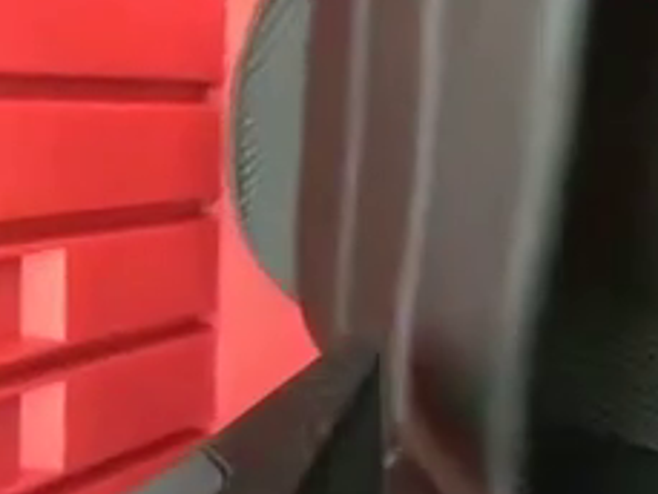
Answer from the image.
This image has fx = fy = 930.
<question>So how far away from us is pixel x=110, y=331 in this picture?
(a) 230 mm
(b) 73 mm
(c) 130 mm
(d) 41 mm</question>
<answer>a</answer>
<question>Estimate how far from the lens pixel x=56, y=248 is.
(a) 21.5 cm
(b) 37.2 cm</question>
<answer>a</answer>
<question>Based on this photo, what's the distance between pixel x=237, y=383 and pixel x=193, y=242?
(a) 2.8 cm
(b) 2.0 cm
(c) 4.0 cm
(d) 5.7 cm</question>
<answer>c</answer>
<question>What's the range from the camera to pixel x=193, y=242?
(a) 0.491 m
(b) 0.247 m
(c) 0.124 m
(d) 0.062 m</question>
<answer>b</answer>
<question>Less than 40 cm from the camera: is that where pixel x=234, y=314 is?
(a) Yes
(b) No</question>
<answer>a</answer>
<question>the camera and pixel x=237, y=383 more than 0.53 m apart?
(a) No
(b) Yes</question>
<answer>a</answer>
